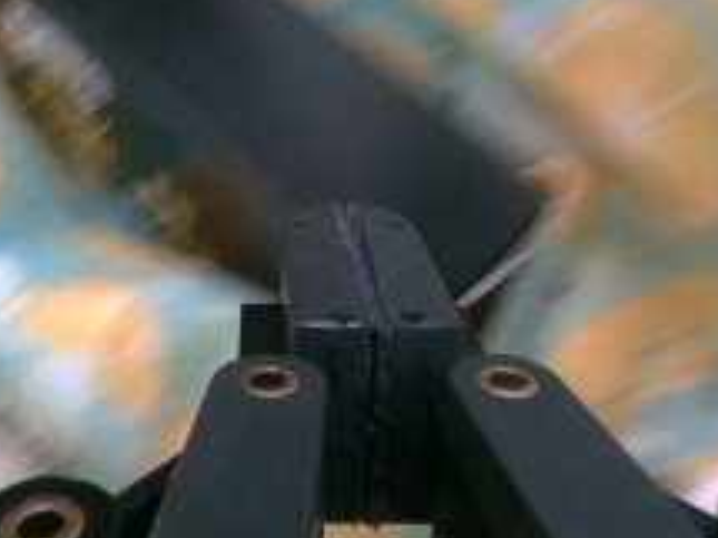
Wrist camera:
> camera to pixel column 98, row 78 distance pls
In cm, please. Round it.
15 centimeters.
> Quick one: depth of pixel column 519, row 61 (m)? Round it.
0.17 meters.
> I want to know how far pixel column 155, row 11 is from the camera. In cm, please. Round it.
15 centimeters.
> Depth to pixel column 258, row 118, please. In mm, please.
139 millimeters.
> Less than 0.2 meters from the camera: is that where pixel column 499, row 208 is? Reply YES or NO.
YES.
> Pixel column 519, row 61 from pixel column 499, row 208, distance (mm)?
53 millimeters.
